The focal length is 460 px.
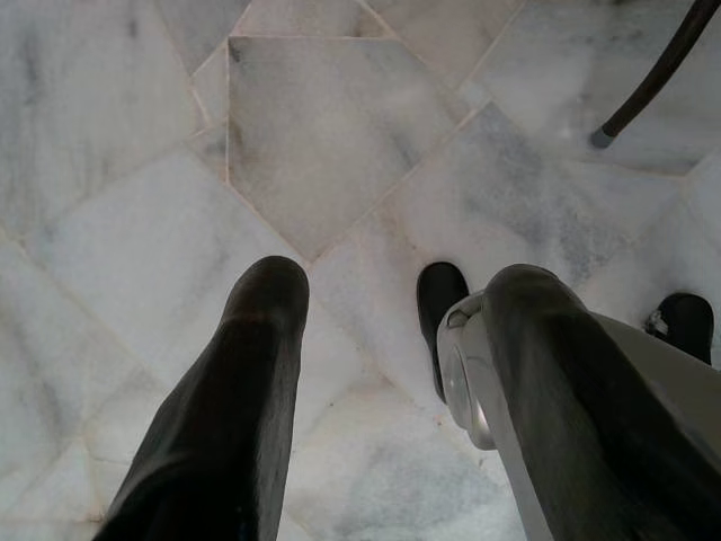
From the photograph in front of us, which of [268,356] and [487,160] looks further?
[487,160]

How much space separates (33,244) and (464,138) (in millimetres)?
663

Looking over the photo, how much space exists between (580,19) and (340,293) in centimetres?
49.6

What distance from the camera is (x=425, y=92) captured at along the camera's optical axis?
63.9 centimetres

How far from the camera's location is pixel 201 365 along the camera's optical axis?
68 mm

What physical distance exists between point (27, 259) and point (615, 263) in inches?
33.84

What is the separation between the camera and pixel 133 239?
0.679m

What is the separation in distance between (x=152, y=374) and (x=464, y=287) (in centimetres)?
47.4

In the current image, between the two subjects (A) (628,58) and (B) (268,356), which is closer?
(B) (268,356)

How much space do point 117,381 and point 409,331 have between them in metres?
0.444

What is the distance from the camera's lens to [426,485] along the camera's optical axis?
64.7 centimetres

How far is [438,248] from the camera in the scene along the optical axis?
0.640 m

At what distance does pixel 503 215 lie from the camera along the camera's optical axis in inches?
24.90

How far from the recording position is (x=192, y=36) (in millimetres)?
667

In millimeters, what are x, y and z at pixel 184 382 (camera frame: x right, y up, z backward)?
(-27, -17, -67)

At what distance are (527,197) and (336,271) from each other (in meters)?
0.283

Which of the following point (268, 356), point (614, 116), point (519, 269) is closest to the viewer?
point (268, 356)

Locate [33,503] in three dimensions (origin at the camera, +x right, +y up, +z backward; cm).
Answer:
(-51.4, -36.7, -70.4)

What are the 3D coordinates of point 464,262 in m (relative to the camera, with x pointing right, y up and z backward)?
(0.137, 0.006, -0.638)

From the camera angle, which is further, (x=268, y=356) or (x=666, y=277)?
(x=666, y=277)

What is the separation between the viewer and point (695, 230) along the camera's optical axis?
611 millimetres

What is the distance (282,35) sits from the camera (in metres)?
0.655

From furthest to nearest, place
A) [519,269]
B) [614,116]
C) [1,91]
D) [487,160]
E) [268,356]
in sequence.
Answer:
1. [1,91]
2. [487,160]
3. [614,116]
4. [519,269]
5. [268,356]
